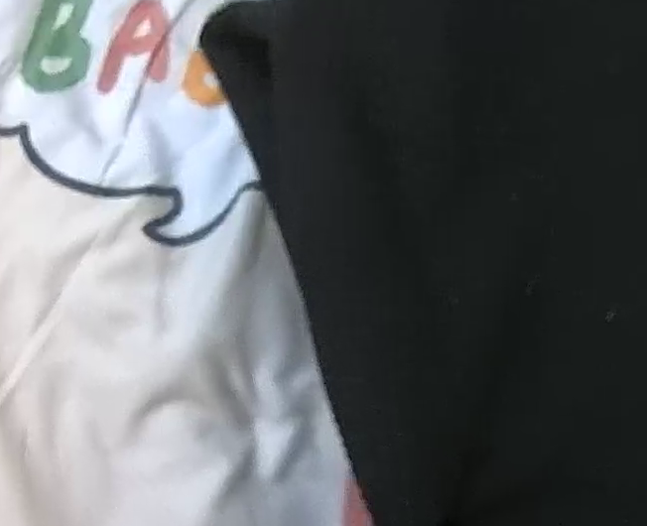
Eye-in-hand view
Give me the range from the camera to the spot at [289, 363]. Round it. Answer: about 10 inches
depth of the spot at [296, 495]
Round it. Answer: about 10 inches
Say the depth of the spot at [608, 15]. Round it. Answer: about 10 inches
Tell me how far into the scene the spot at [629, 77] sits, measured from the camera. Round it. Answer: about 10 inches
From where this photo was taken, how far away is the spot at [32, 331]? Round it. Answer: about 9 inches
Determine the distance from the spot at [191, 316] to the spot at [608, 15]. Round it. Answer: about 7 inches
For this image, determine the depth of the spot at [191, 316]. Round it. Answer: about 10 inches
